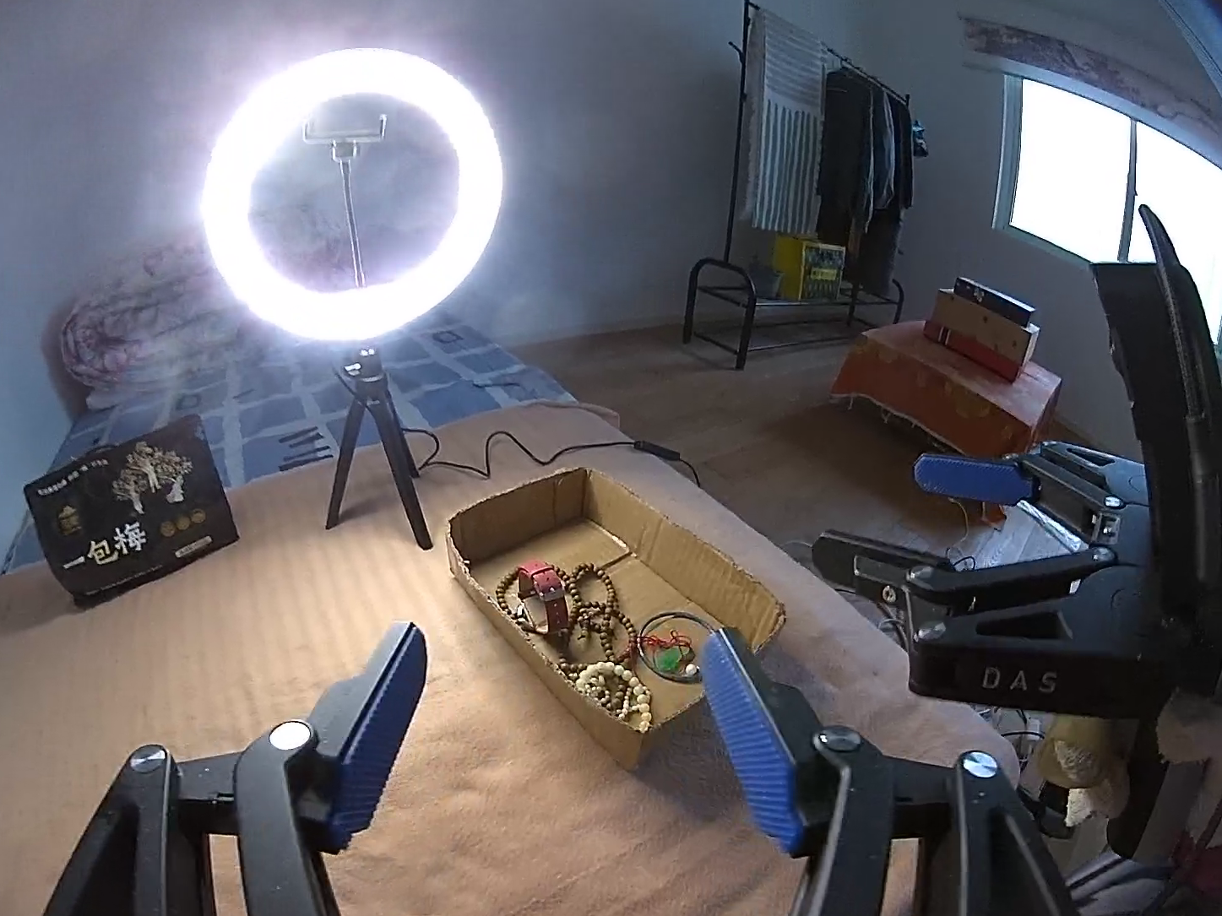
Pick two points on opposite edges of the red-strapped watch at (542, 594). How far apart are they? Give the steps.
Real span ≈ 6.0 cm
Opposite edges: (531, 560), (555, 633)
Apparent span = √((555 − 531)² + (633 − 560)²) = 77 px
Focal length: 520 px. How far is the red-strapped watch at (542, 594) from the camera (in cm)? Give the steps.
Depth = focal length × real span / apparent span = 520 × 6.0 / 77 = 40.5 cm
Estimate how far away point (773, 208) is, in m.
1.686
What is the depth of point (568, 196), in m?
1.690
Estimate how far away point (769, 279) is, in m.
1.879
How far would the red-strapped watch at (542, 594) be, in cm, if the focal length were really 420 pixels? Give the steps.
Depth = focal length × real span / apparent span = 420 × 6.0 / 77 = 32.7 cm
